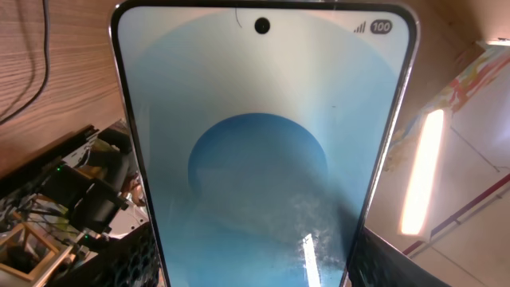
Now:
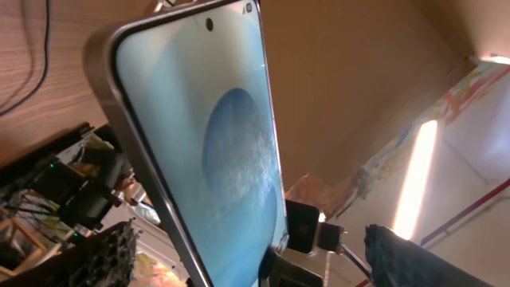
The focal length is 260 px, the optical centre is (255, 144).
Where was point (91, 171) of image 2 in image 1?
[98, 173]
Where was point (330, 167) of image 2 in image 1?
hidden
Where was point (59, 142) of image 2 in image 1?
[64, 145]
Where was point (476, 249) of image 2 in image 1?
[489, 238]
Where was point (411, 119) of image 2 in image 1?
[417, 108]
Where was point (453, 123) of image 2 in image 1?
[460, 111]
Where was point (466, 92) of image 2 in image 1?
[473, 79]
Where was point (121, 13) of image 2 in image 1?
hidden
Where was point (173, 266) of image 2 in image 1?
hidden
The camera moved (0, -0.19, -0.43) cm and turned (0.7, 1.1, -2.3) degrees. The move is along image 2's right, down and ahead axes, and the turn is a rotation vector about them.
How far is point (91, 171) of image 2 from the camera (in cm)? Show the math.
In image 1: (98, 173)
Lens distortion: small
Without the rotation = (98, 173) rotated by (-0.7, -1.1, 2.3) degrees = (90, 170)
Parallax in x = 90 - 91 = -1 px, too small to triangulate
Estimated depth: about 136.1 cm
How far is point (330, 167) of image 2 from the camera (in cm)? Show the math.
In image 1: hidden, so can't triangulate
Estimated depth: about 101.7 cm
